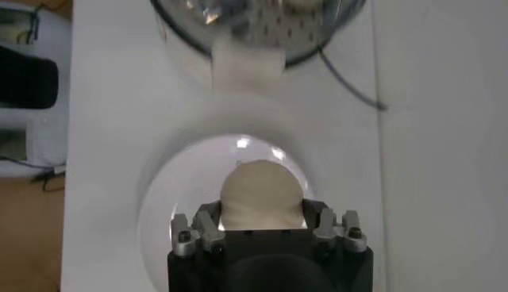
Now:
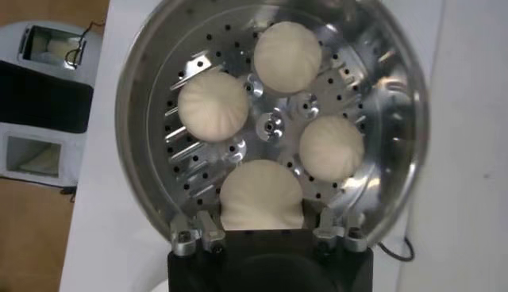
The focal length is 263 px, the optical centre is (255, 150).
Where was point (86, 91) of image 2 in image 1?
[48, 66]
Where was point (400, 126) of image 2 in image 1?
out of view
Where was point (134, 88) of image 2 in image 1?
out of view
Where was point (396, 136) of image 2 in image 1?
out of view
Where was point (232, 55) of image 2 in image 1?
out of view
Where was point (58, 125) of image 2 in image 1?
[21, 100]
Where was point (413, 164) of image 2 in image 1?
out of view
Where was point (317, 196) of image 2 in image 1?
[300, 28]
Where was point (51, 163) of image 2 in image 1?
[16, 151]
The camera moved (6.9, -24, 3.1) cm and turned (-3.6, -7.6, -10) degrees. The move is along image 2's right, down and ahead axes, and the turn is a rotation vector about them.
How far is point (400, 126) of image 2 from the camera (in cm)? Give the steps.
In image 1: out of view, so can't triangulate
Estimated depth ~ 28.0 cm
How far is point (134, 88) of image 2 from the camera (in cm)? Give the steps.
In image 1: out of view, so can't triangulate
Estimated depth ~ 24.1 cm
